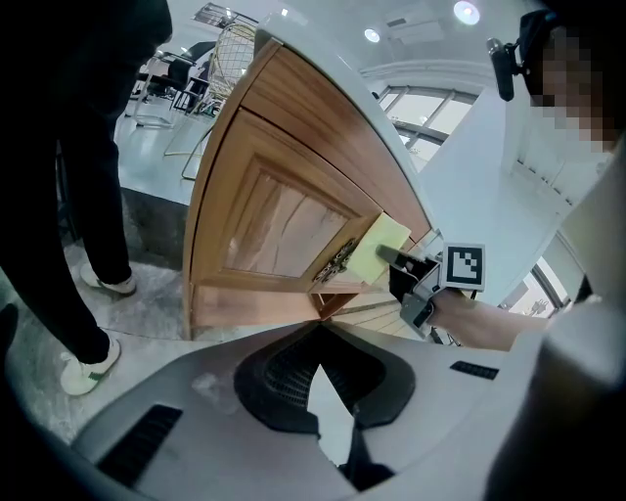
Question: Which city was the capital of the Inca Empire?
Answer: Cusco

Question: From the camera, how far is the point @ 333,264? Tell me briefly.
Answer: The depth is 33.2 centimetres.

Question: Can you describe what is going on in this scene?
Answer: A person wearing a gripping device on the hand is holding a pale yellow cloth against a wooden cabinet. Another person in dark trousers and light shoes stands on the left, in a bright room with windows and ceiling lights. The view is strongly curved, and a gripper takes up the bottom of the picture.

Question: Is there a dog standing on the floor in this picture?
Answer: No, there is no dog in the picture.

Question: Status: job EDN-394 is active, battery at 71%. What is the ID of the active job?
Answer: The active job is EDN-394.

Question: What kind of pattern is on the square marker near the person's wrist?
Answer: It has a black and white blocky pattern, like a printed tracking code.

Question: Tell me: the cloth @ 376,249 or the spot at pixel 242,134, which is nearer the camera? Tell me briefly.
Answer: The spot at pixel 242,134 is closer to the camera.

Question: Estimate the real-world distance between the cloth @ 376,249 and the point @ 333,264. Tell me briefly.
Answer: ~10.0 centimetres

